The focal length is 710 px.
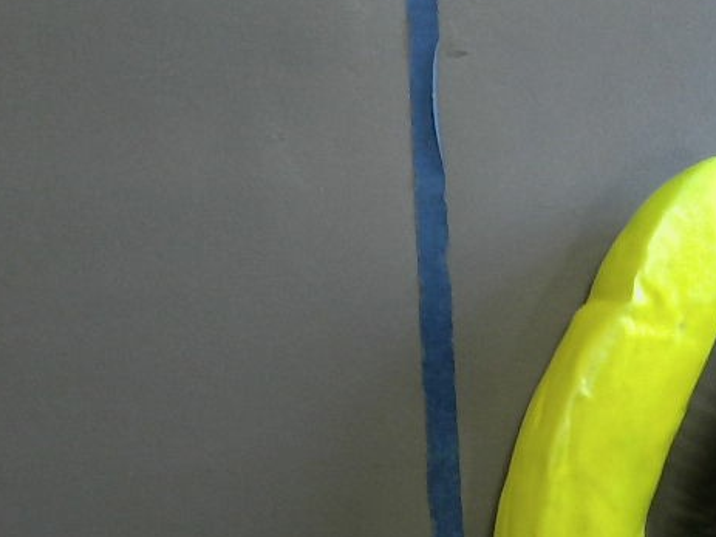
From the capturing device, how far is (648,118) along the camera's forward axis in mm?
228

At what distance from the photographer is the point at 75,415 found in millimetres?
206

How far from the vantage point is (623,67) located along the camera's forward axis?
0.230 metres

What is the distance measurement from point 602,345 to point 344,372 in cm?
7.4

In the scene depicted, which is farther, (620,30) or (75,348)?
(620,30)

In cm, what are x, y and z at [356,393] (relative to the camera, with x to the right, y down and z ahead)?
(0.0, 3.7, 21.1)

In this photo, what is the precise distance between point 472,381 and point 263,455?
65 mm

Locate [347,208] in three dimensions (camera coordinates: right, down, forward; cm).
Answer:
(-0.3, -1.8, 21.8)

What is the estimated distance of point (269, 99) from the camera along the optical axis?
0.221 m

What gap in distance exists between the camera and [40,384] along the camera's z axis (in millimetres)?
206

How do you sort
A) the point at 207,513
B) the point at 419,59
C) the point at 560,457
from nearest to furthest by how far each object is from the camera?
the point at 560,457 < the point at 207,513 < the point at 419,59

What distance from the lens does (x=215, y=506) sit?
20.5 cm

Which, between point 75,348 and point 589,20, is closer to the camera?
point 75,348

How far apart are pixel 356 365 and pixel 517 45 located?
4.48 inches

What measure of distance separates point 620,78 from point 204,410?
6.56 inches

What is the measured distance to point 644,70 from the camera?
231 millimetres

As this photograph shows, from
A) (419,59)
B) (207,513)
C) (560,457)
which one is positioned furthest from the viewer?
(419,59)

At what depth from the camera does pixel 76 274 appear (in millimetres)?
211

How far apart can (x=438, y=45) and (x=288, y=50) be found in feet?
0.153

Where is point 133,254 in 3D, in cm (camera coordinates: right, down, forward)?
(-6.5, -0.4, 21.3)

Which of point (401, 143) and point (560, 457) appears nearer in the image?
point (560, 457)

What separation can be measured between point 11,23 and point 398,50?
114 mm

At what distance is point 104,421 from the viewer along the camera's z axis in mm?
206
